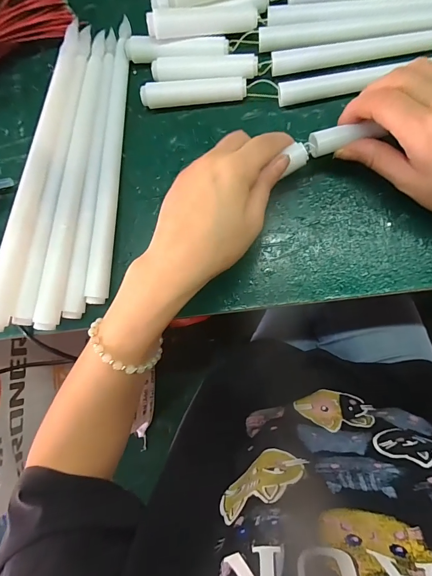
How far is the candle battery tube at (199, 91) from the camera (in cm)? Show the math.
Edges: (139, 95), (246, 89)
True span ~ 9.0 cm
Span in pixels = sqrt((246 - 139)**2 + (95 - 89)**2) = 107 px
Focal length ~ 330 px
Depth = focal length * true span / span in pixels = 330 * 9.0 / 107 = 27.8 cm
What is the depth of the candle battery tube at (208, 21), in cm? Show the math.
Edges: (147, 25), (257, 17)
True span ~ 8.8 cm
Span in pixels = sqrt((257 - 147)**2 + (25 - 17)**2) = 110 px
Depth = focal length * true span / span in pixels = 330 * 8.8 / 110 = 26.4 cm
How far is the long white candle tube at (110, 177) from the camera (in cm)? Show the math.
Edges: (123, 16), (96, 303)
True span ~ 25.0 cm
Span in pixels = sqrt((123 - 96)**2 + (303 - 16)**2) = 288 px
Depth = focal length * true span / span in pixels = 330 * 25.0 / 288 = 28.6 cm
